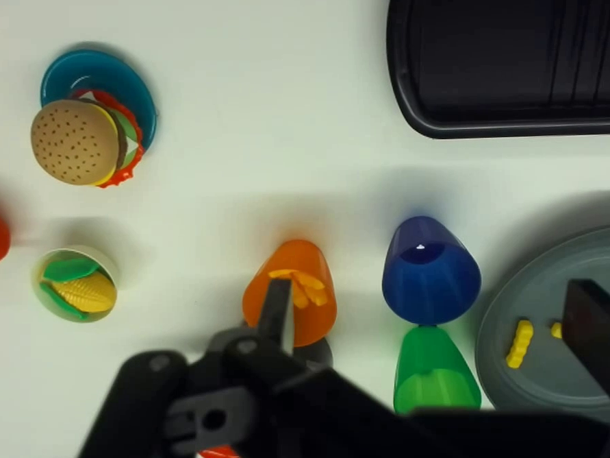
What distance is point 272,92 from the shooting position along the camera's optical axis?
0.42m

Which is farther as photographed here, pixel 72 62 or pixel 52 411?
pixel 52 411

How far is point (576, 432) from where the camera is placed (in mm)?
88

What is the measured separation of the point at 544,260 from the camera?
44.6cm

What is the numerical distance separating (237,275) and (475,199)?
0.787ft

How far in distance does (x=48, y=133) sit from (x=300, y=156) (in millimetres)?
197

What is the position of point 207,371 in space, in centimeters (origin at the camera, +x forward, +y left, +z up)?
(11.5, 2.2, -3.2)

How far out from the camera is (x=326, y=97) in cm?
42.1

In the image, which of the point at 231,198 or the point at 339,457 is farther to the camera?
the point at 231,198

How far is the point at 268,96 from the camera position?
425mm

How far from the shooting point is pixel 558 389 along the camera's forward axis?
519 millimetres

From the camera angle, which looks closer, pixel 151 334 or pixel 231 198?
pixel 231 198

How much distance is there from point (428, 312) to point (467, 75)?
196 millimetres

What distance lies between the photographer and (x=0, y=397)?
613 mm

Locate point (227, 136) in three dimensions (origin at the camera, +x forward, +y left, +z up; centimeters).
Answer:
(44.4, 6.7, 8.1)

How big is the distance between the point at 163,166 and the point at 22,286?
21.5cm

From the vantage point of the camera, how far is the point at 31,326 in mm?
560
